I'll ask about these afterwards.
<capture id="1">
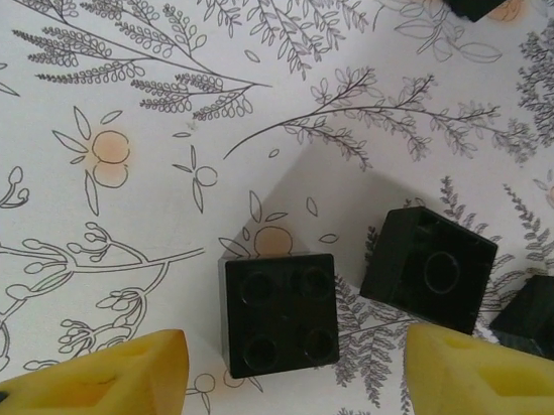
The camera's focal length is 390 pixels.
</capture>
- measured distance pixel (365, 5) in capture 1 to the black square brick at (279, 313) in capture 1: 4.6 inches
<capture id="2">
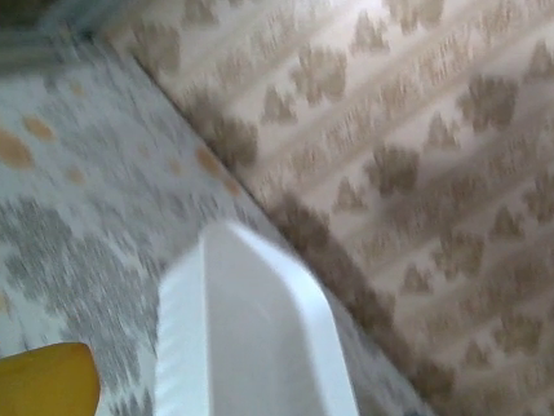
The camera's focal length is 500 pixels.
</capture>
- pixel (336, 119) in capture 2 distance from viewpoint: 23.0 inches
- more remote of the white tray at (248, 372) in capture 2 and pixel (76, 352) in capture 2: The white tray at (248, 372) in capture 2
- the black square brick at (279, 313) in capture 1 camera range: 4.2 inches
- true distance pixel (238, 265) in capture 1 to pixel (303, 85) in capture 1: 2.7 inches
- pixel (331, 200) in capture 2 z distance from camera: 24.5 inches
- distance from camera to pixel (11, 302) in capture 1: 4.3 inches
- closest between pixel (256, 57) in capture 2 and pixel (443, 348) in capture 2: Pixel (256, 57) in capture 2
